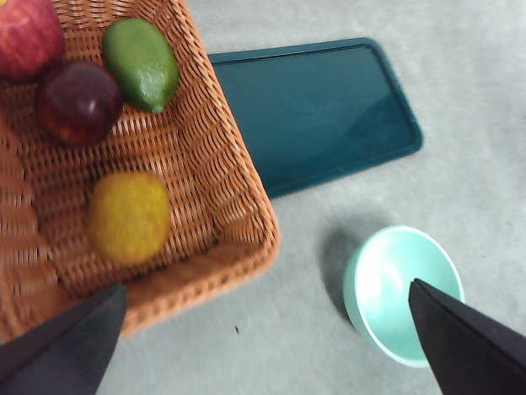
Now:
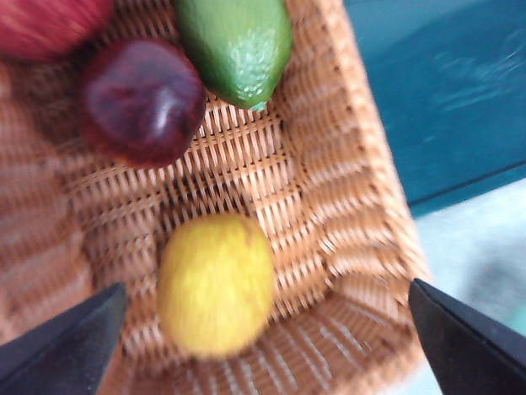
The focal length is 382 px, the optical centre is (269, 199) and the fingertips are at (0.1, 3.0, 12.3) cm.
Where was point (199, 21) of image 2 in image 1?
[117, 55]
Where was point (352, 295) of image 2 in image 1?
[231, 238]
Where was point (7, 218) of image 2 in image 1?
out of view
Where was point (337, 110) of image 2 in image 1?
[209, 112]
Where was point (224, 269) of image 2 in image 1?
[132, 194]
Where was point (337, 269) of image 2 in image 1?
[221, 224]
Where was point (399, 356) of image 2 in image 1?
[256, 257]
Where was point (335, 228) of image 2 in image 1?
[217, 194]
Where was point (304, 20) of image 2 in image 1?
[185, 63]
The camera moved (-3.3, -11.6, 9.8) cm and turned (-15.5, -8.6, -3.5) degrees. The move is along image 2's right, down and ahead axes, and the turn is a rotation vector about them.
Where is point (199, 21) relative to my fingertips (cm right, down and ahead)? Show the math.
Match in image 1: (117, 55)
Lens distortion: small
Without the rotation = (117, 55) rotated by (15.5, 8.6, 3.5) degrees = (175, -78)
Disparity in y = -78 - 21 = -99 px
Pixels from centre = -78 - 199 = -277 px
Depth = (focal length * move down - pixels from centre * move ahead) / disparity = (382 * (-11.6) - (-277) * 9.8) / (-99) = (-4431.2 - (-2714.6)) / (-99) = -1716.6 / (-99) = 17.3 cm
Right of the camera = (x - centre x) * depth / focal length = (199 - 269) * 17.3 / 382 = -3.2 cm
Down from the camera = (y - centre y) * depth / focal length = (21 - 199) * 17.3 / 382 = -8.1 cm
Offset = (right, down, depth) - fingertips = (-3.2, -8.1, 17.3) - (0.1, 3.0, 12.3) = (-3.3, -11.1, 5.0) cm
Would the fingertips close on that exact spot? no
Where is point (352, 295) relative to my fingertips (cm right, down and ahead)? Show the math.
Match in image 1: (231, 238)
Lens distortion: small
Without the rotation = (231, 238) rotated by (15.5, 8.6, 3.5) degrees = (290, 133)
Disparity in y = 133 - 295 = -162 px
Pixels from centre = 133 - 199 = -66 px
Depth = (focal length * move down - pixels from centre * move ahead) / disparity = (382 * (-11.6) - (-66) * 9.8) / (-162) = (-4431.2 - (-646.8)) / (-162) = -3784.4 / (-162) = 23.4 cm
Right of the camera = (x - centre x) * depth / focal length = (352 - 269) * 23.4 / 382 = 5.1 cm
Down from the camera = (y - centre y) * depth / focal length = (295 - 199) * 23.4 / 382 = 5.9 cm
Offset = (right, down, depth) - fingertips = (5.1, 5.9, 23.4) - (0.1, 3.0, 12.3) = (5.0, 2.9, 11.1) cm
Would the fingertips close on that exact spot? no
